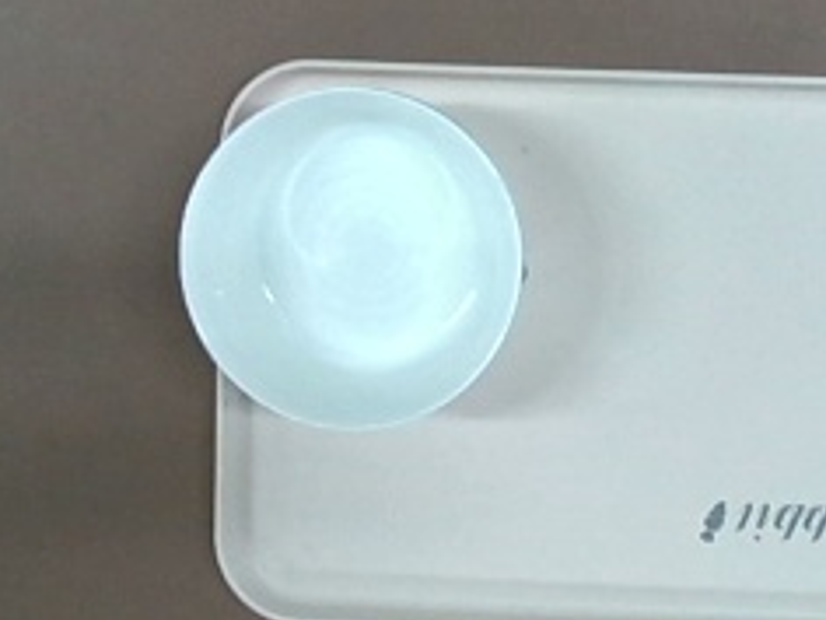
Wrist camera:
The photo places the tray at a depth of 20.6 inches.
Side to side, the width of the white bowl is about 4.8 inches.
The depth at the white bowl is 20.0 inches.
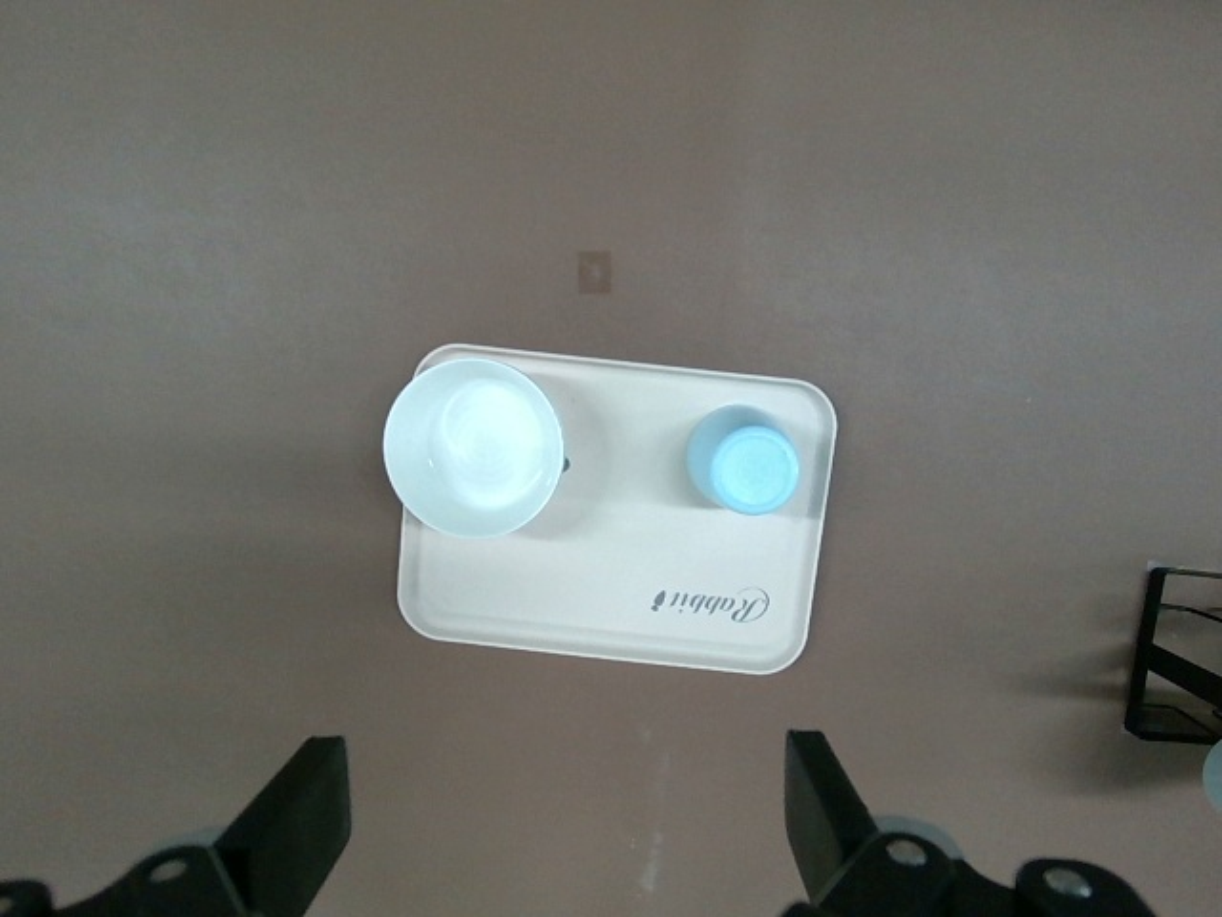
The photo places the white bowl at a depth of 20.6 inches.
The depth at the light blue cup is 17.7 inches.
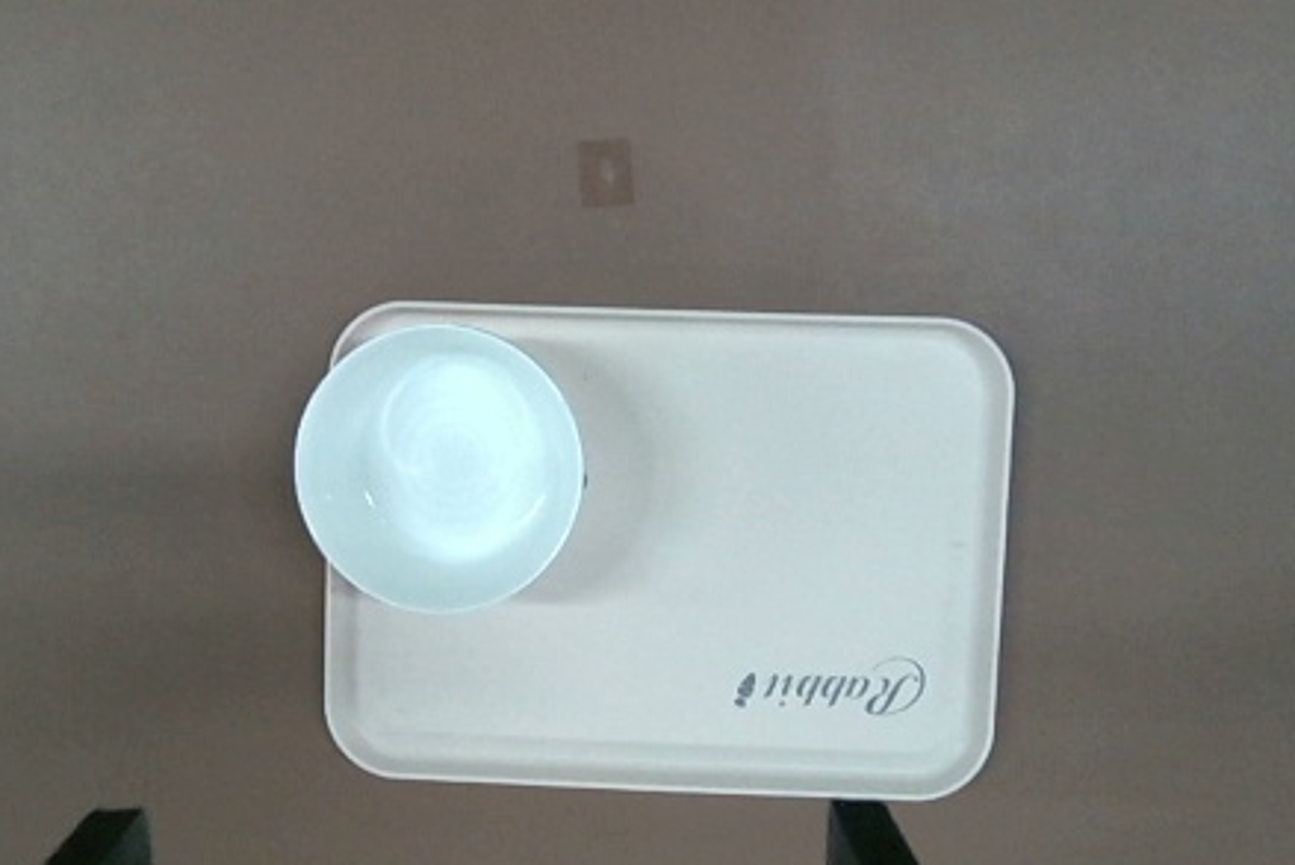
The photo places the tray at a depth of 20.6 inches.
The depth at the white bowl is 19.9 inches.
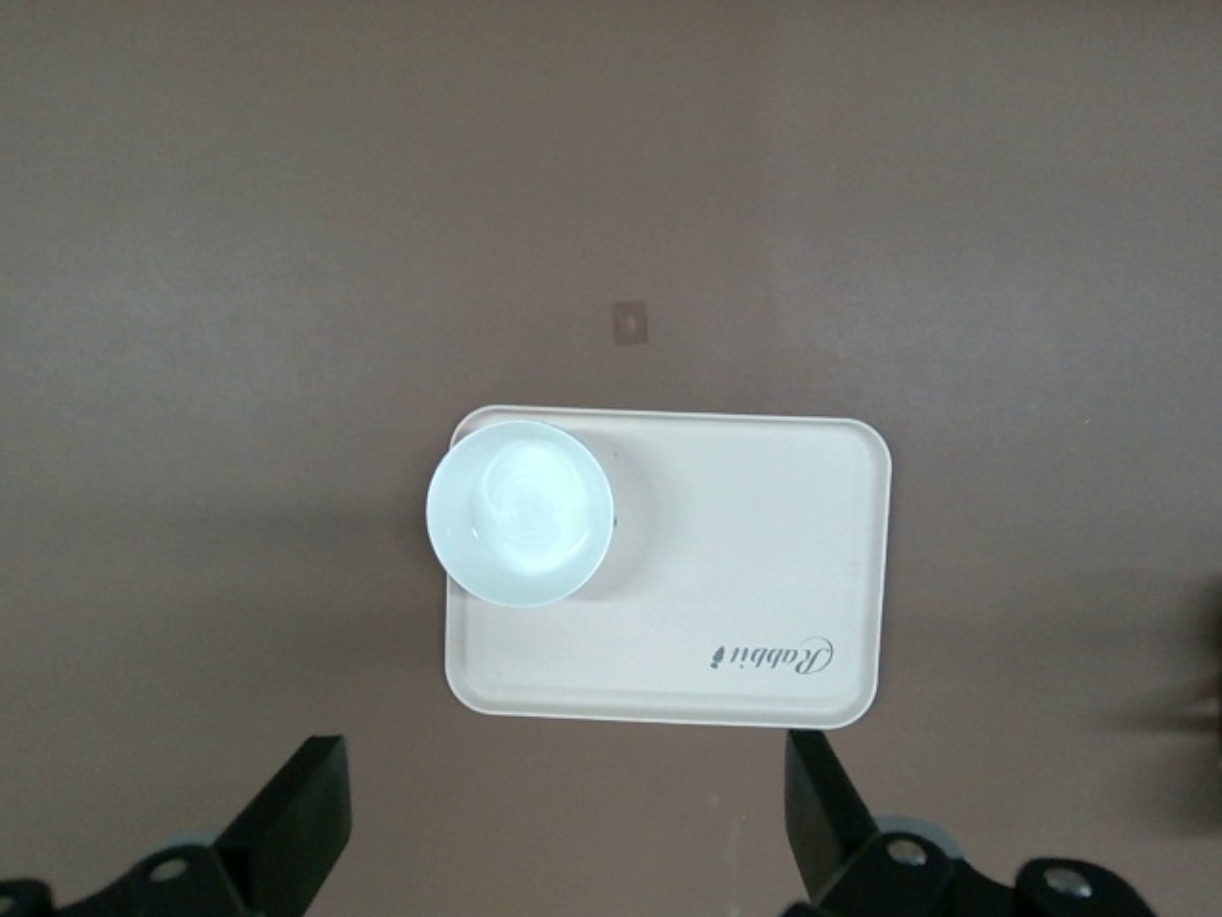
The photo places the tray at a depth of 20.7 inches.
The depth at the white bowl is 19.9 inches.
